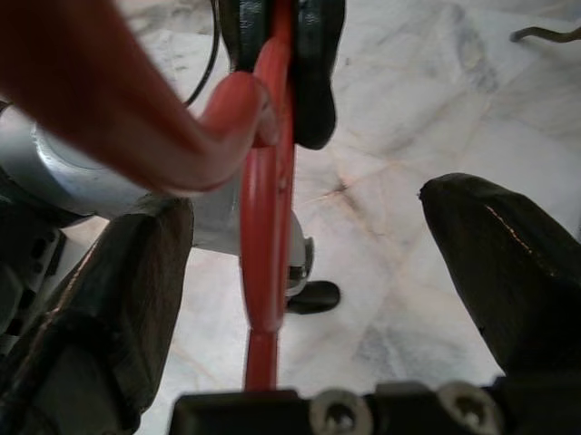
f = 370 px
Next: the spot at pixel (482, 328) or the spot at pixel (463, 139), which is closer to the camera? The spot at pixel (482, 328), I think.
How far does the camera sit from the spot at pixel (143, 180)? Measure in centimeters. The camera is 6.1cm from the spot at pixel (143, 180).
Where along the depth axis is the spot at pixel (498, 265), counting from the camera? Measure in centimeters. 6.9cm.
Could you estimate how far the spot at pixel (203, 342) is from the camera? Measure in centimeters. Somewhere near 82.5cm.
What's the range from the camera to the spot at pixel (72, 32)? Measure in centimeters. The spot at pixel (72, 32) sits about 4.8cm away.
